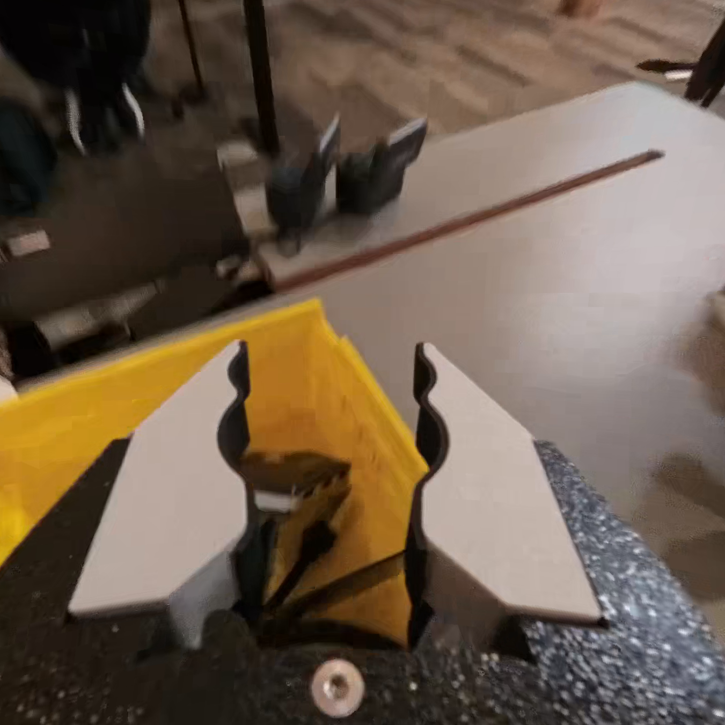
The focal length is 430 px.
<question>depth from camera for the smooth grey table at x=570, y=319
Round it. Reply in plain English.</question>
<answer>The depth is 16 inches.</answer>
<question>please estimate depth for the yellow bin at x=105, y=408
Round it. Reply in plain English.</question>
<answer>About 9 inches.</answer>
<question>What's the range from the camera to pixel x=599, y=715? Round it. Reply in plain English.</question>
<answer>2 inches.</answer>
